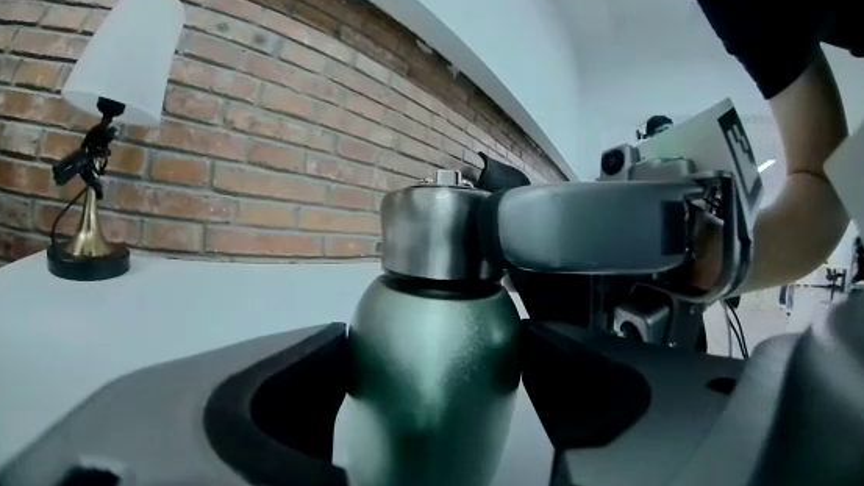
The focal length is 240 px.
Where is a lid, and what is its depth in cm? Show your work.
Position in the image: (438, 232)
Edge pixels: (433, 183), (437, 280)
Size in pixels = √((437 - 433)² + (280 - 183)²) = 97 px
Physical size ≈ 3.4 cm
Distance from the camera = focal length × physical size / size in pixels = 240 × 3.4 / 97 = 8.4 cm
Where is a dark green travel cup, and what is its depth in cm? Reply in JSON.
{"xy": [427, 414], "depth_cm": 6.9}
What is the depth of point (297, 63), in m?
0.418
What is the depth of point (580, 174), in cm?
207.2
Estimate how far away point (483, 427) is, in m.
0.073
